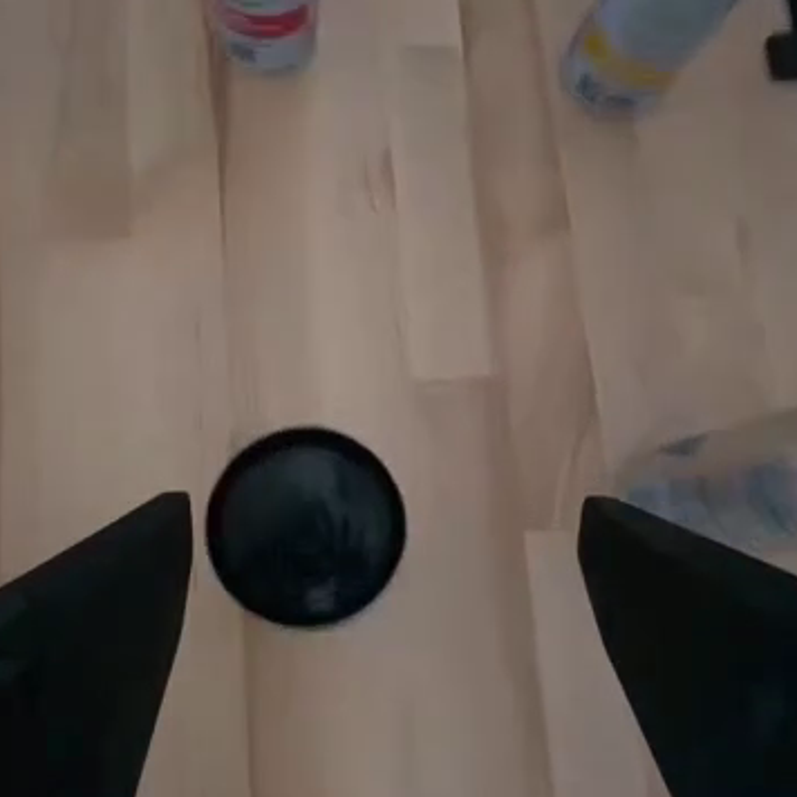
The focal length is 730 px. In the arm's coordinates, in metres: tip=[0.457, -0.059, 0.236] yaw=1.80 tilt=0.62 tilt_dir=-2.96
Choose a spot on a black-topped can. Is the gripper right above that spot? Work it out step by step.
Black-topped can: pixel (305, 527)
Spot straight below the gripper: (366, 569)
Offset right in the picture ≈ -0.017 m
Offset up in the picture ≈ 0.012 m
Picture right, in the arm's axes = (cos(yaw), sin(yaw)) = (cos(1.80), sin(1.80)) = (-0.227, 0.974)
Picture up, in the arm's axes = (-sin(yaw), cos(yaw)) = (-0.974, -0.227)
Move = offset right · picture right + offset up · picture up = -0.017 · (-0.227, 0.974) + 0.012 · (-0.974, -0.227) = (-0.008, -0.019) m
New position = tip + move = (0.457, -0.059) + (-0.008, -0.019) = (0.449, -0.078) m
Length of the move = √((-0.008)² + (-0.019)²) = 0.021 m
Lined up (within 0.02 m)? 0.021 ≥ 0.02, so no
